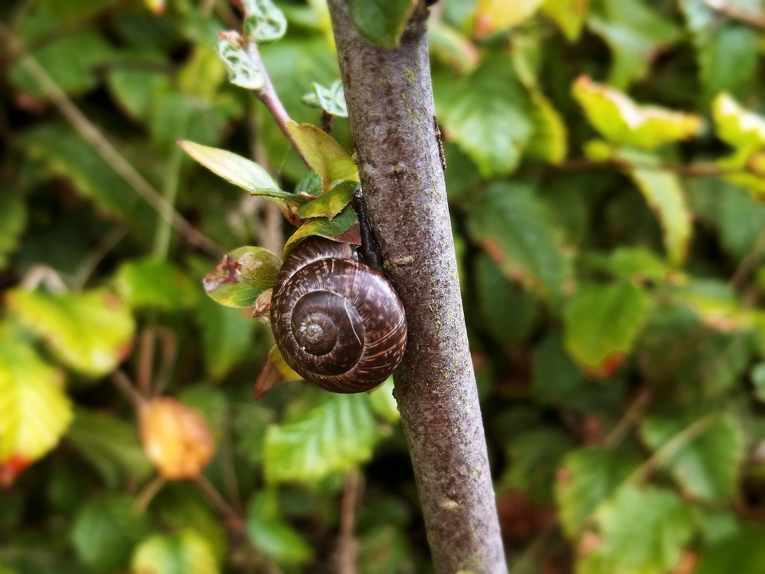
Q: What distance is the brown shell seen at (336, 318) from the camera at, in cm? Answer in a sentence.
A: The photo places the brown shell seen at (336, 318) at a depth of 11.5 centimeters.
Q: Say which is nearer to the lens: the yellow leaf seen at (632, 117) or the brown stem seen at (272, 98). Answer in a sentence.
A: From the camera's viewpoint, the closer of the yellow leaf seen at (632, 117) and the brown stem seen at (272, 98) is the brown stem.
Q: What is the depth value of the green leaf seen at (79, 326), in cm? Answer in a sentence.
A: The z-distance from the camera to the green leaf seen at (79, 326) is 19.2 centimeters.
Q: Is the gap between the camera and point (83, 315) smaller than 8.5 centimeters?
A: nope
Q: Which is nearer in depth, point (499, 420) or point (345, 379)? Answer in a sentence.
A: From the camera's viewpoint, the closer of point (499, 420) and point (345, 379) is point (345, 379).
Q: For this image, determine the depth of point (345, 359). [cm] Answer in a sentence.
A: Seen from the camera, point (345, 359) lies at a depth of 11.4 centimeters.
